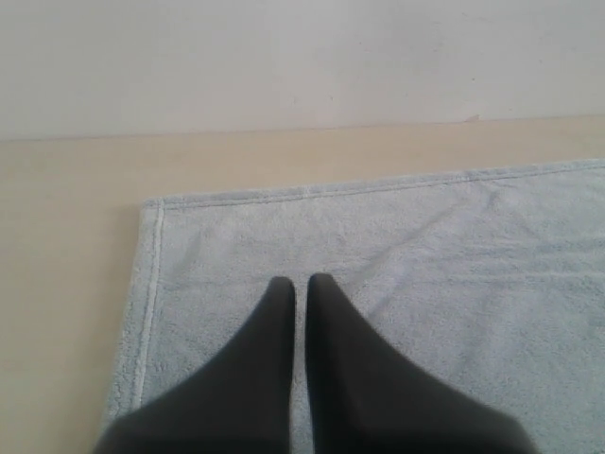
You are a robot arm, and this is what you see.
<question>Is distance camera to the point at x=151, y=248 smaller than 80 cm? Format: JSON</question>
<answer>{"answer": true}</answer>
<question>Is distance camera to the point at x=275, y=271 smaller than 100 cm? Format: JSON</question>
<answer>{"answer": true}</answer>
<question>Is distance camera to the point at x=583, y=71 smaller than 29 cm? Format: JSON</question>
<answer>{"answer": false}</answer>
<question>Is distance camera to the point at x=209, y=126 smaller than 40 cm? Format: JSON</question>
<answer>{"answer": false}</answer>
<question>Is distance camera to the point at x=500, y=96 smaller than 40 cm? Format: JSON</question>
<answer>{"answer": false}</answer>
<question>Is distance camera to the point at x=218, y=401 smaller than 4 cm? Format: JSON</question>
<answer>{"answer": false}</answer>
